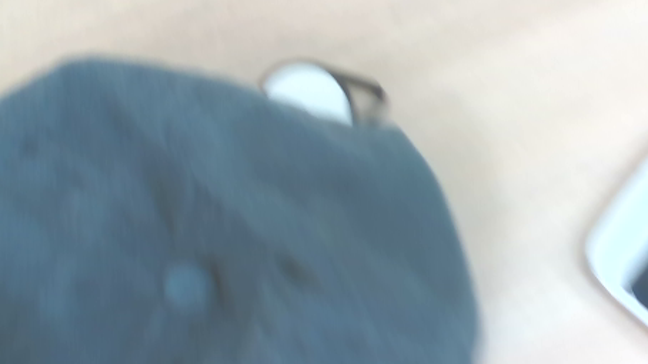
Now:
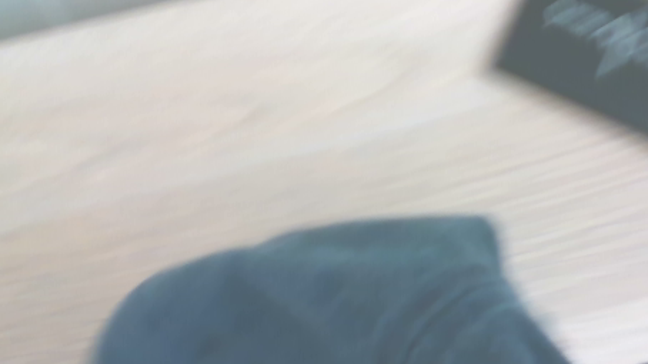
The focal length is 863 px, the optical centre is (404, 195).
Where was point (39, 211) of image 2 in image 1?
out of view
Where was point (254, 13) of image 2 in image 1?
out of view
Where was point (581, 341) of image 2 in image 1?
[486, 66]
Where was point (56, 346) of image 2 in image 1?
out of view
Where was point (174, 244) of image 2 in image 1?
[10, 17]
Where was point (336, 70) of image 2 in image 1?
out of view
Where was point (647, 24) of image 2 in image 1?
out of view
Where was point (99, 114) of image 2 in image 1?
out of view
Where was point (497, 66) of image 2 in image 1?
out of view
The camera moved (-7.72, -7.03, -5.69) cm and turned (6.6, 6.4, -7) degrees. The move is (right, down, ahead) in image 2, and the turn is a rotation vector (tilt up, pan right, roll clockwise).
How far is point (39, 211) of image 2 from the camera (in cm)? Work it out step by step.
Match in image 1: out of view, so can't triangulate
Depth by eye ~ 36.9 cm
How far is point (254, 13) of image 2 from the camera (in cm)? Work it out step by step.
Match in image 1: out of view, so can't triangulate
Depth by eye ~ 39.6 cm
